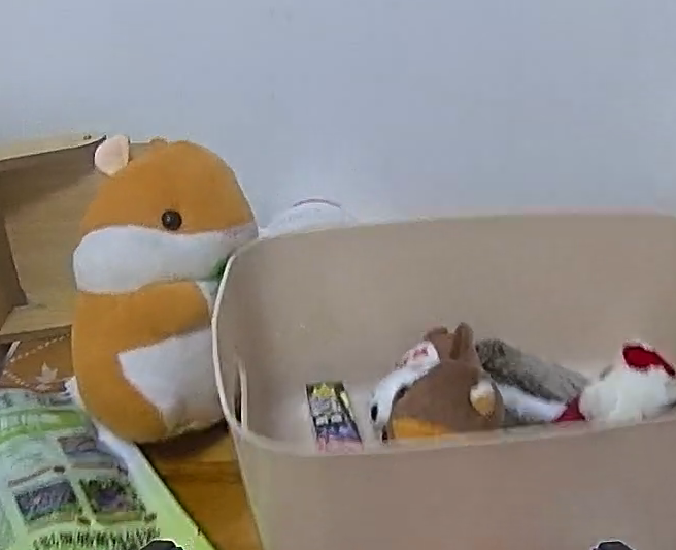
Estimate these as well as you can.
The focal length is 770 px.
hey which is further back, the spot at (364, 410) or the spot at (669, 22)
spot at (669, 22)
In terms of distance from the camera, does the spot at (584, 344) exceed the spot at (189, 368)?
Yep
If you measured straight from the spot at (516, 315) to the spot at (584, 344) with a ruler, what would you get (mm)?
54
